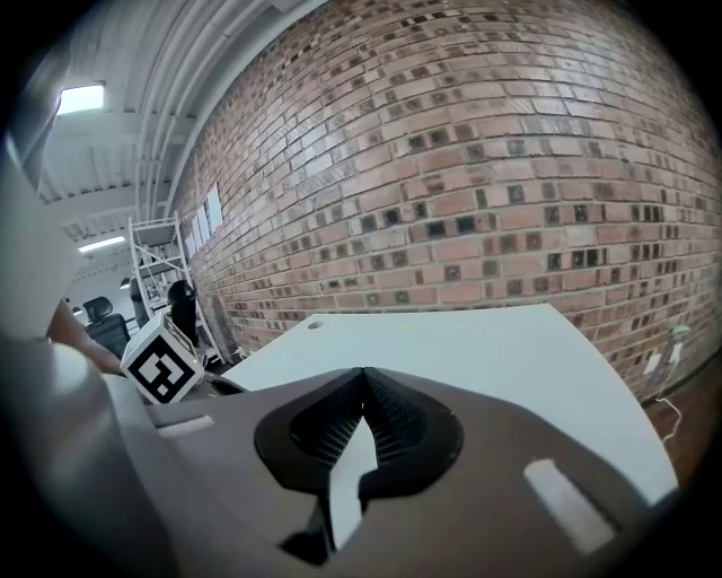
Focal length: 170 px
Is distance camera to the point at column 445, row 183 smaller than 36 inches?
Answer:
yes
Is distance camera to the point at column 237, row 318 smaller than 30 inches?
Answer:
no
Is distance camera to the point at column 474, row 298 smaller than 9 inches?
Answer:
no
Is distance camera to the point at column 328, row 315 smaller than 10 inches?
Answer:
no
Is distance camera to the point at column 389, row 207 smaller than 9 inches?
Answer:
no
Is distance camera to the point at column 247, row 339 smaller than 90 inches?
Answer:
yes
